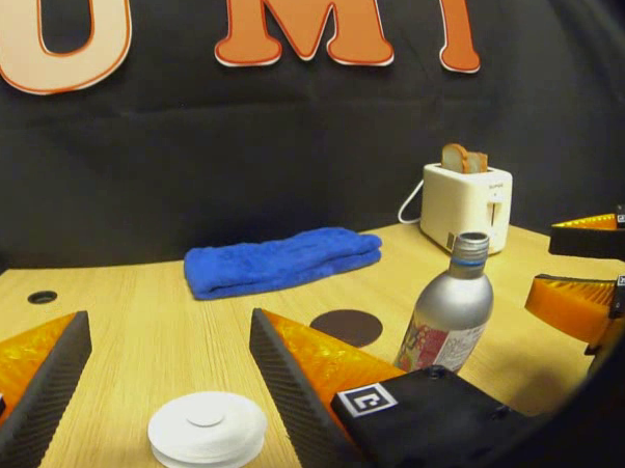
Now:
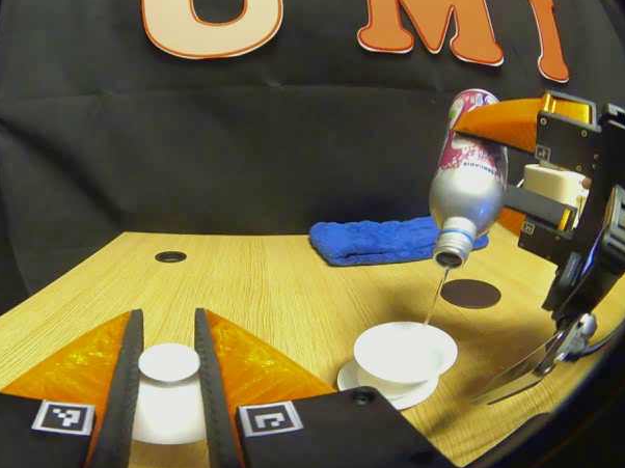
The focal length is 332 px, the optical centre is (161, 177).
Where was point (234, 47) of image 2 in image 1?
[83, 77]
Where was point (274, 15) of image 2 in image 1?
[123, 37]
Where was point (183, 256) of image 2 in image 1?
[54, 296]
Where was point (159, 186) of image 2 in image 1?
[27, 224]
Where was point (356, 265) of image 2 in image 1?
[223, 298]
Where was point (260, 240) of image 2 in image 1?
[135, 270]
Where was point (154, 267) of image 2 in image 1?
[25, 309]
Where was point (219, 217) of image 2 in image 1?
[91, 250]
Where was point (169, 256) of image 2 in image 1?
[41, 297]
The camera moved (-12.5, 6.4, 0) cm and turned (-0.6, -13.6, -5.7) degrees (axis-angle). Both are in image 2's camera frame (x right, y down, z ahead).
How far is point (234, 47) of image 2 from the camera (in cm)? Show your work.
In image 1: (83, 77)
Lens distortion: too large to triangulate
Depth by eye ≈ 58.3 cm
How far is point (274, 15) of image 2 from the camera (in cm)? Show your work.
In image 1: (123, 37)
Lens distortion: too large to triangulate
Depth by eye ≈ 53.9 cm
